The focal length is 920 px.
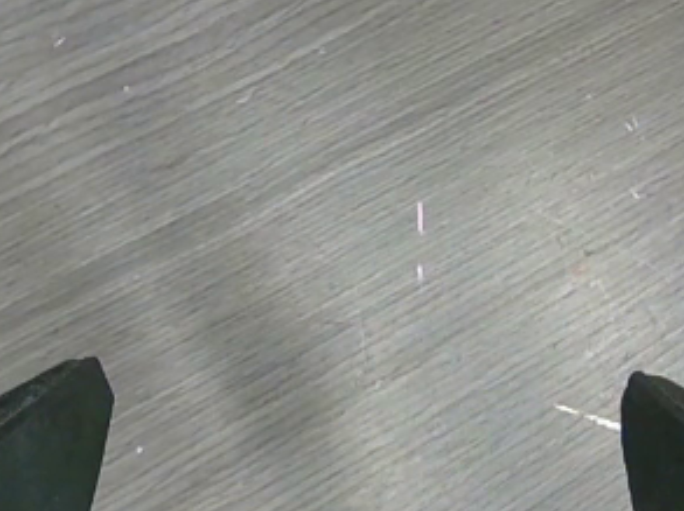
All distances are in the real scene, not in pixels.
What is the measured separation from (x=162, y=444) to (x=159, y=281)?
4.6 centimetres

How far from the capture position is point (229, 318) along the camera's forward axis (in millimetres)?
265

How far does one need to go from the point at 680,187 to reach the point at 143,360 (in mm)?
179

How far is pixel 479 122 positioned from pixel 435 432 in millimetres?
97

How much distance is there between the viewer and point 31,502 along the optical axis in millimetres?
117

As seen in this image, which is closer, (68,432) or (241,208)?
(68,432)

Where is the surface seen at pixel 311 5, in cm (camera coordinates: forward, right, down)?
(27.3, -0.9, -7.4)

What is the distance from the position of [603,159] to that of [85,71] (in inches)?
6.31

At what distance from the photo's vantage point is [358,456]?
27.1cm

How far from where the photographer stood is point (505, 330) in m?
0.282

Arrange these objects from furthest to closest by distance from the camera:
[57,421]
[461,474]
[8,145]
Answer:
[461,474]
[8,145]
[57,421]

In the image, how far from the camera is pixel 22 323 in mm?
253

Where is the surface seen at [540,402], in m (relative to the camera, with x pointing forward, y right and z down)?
(0.284, 0.063, 0.046)

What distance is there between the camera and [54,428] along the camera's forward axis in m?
0.126

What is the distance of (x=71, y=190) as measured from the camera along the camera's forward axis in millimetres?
257

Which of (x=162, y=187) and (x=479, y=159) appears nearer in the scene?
(x=162, y=187)

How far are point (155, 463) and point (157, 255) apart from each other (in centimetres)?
5.9

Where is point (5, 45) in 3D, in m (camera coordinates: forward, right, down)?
(0.255, -0.092, -0.058)

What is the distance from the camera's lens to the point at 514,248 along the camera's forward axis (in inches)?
11.17

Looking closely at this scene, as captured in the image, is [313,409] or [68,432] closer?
[68,432]

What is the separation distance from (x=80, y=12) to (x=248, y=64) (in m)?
0.048

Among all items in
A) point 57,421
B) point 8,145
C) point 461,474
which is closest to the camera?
point 57,421

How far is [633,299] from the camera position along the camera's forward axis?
0.957ft
